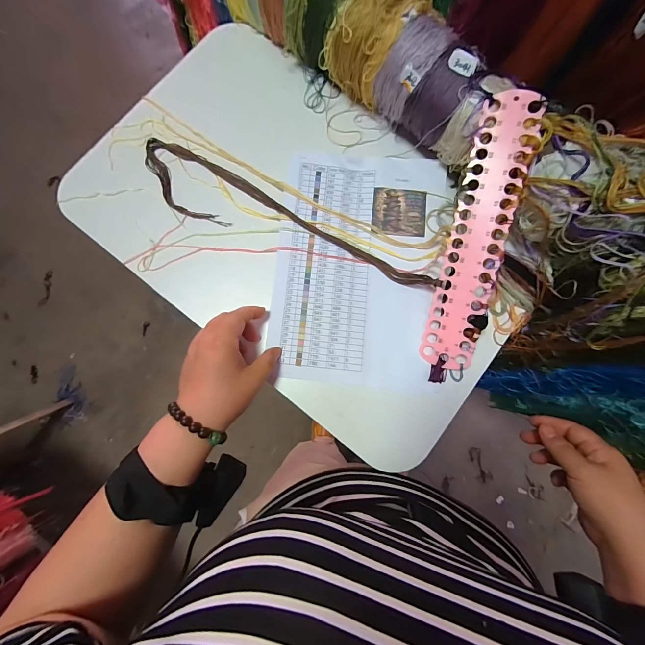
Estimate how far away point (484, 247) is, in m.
0.343
